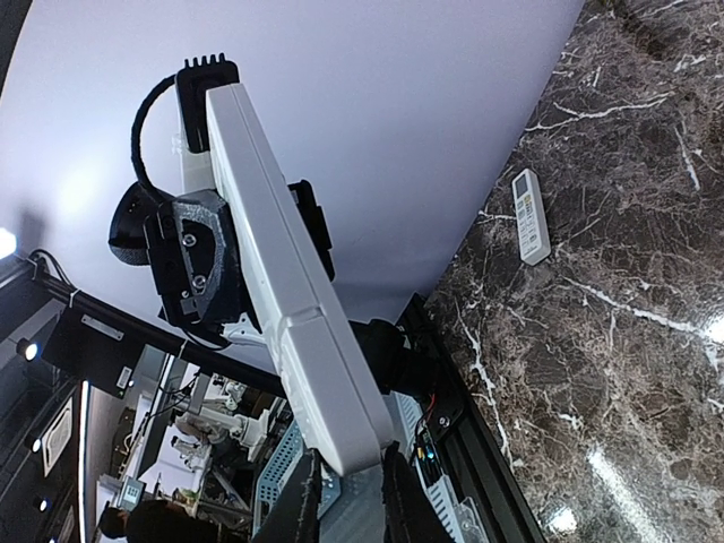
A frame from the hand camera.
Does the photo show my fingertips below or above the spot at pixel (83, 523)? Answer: above
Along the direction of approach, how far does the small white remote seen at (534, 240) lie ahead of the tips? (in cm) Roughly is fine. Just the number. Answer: 34
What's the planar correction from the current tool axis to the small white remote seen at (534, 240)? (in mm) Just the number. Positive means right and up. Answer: 215, -61
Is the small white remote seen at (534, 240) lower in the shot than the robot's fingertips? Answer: no
